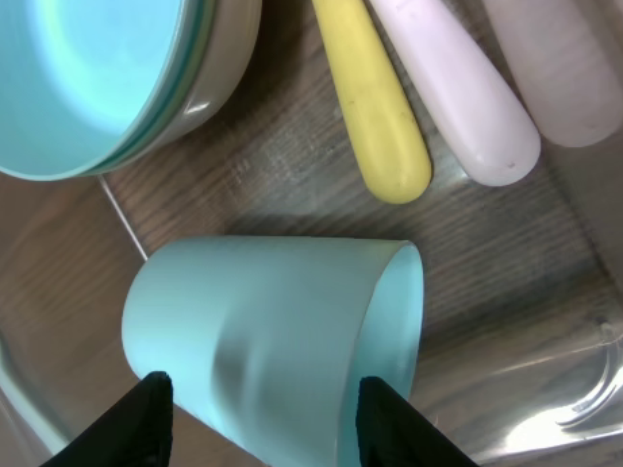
### Depth estimate for the point at 457,419, please.
16.9 centimeters

### what depth is the point at 168,230 at
19.6 centimeters

### How much further from the camera does the point at 3,199 appear to be than the point at 565,209?
9.3 centimeters

### what is distance between the point at 565,209 and the point at 457,419
8.5 centimeters

### How far away from the viewer does the point at 200,120 sit?
15.3 centimeters

### At what distance from the camera does the point at 341,96 appear?
14.7 centimeters

### distance from camera to the point at 445,104?
13.6 centimeters

